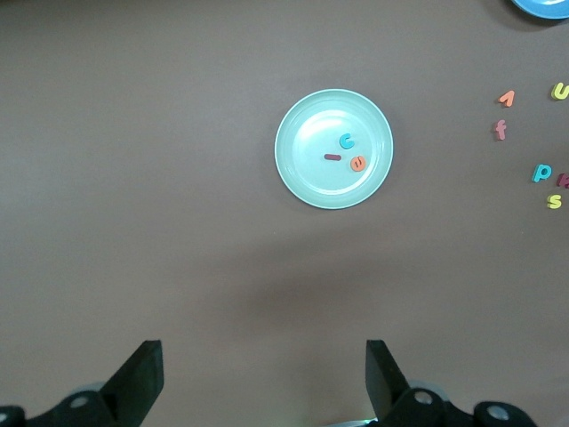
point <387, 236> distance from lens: 0.620 meters
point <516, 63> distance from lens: 0.569 meters
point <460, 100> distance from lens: 0.581 meters
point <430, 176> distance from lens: 0.602 meters
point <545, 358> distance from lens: 0.656 meters
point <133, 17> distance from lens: 0.565 meters
